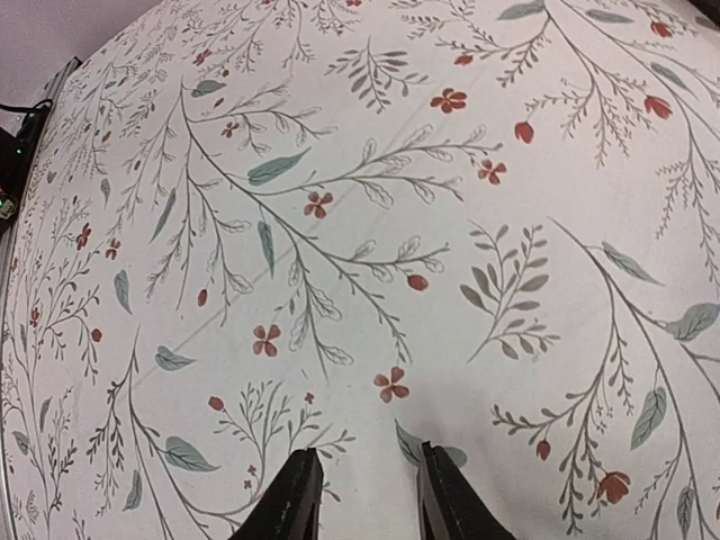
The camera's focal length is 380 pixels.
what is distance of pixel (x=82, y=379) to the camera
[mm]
176
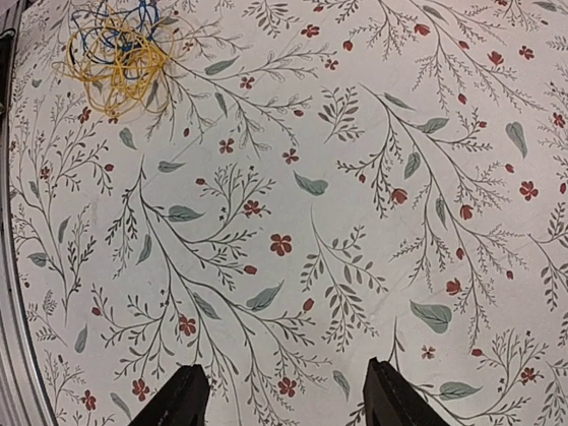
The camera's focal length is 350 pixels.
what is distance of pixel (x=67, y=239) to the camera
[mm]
288
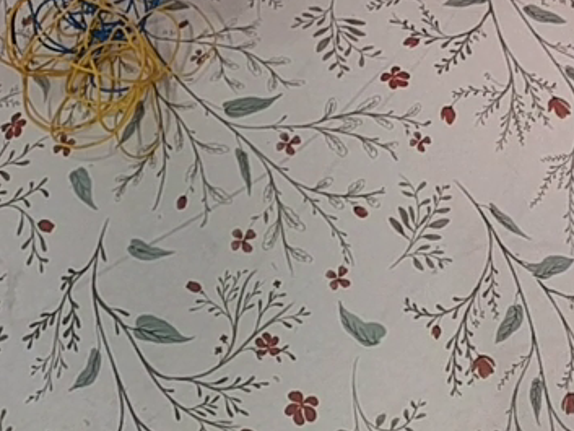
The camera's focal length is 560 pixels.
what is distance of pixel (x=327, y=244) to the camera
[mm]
292
